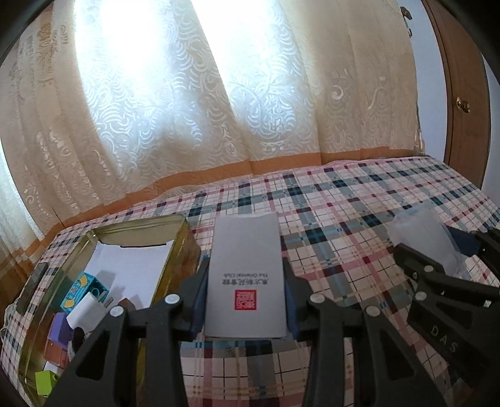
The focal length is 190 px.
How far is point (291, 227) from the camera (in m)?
0.237
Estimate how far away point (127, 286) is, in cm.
19.0
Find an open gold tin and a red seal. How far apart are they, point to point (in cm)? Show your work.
Open gold tin: pixel (178, 250), depth ≈ 17.3 cm
Red seal: pixel (246, 300), depth ≈ 8.8 cm
Difference across the image ≈ 6.4 cm
Depth difference = 17.3 - 8.8 = 8.5 cm
Total distance = √(difference across the image² + depth difference²) = √(6.4² + 8.5²) = 10.6 cm
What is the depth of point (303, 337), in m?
0.065
